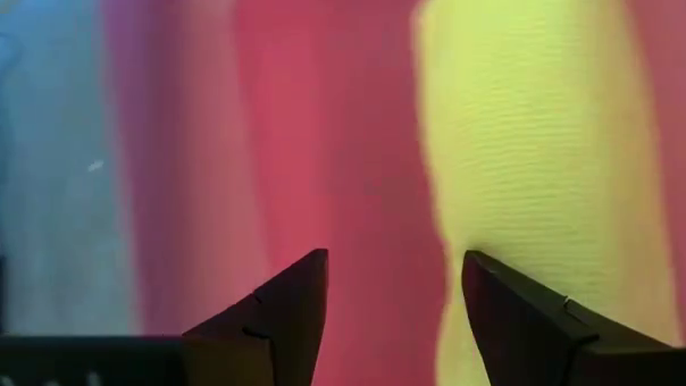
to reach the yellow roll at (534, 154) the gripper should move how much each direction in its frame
Right: 3.4 cm, up: 3.5 cm, back: 0.2 cm
